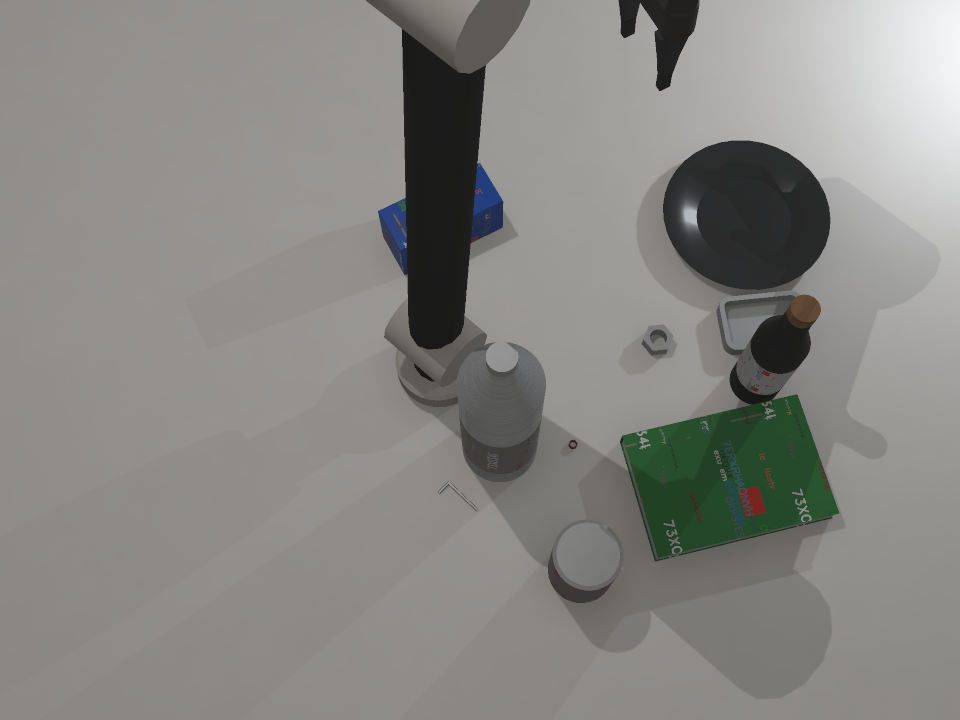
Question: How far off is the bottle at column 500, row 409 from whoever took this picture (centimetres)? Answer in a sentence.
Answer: In this image, the depth of the bottle at column 500, row 409 is roughly 106 cm.

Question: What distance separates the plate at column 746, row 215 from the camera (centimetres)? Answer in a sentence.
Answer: From the viewpoint of this photo, the plate at column 746, row 215 is 140 cm away.

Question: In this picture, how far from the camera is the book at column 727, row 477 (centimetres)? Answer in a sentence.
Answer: Along the camera's viewing axis, the book at column 727, row 477 is 127 cm out.

